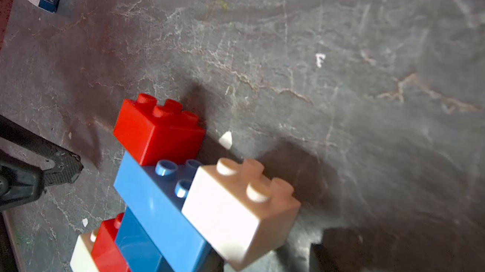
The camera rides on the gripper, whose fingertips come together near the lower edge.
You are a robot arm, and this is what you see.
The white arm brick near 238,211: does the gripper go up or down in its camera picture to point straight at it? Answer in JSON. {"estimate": "up"}
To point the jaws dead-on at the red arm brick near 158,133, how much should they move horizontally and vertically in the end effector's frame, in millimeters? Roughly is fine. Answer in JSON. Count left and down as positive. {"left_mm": 49, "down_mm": -32}
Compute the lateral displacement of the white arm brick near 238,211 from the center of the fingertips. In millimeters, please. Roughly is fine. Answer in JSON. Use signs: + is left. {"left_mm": 9}
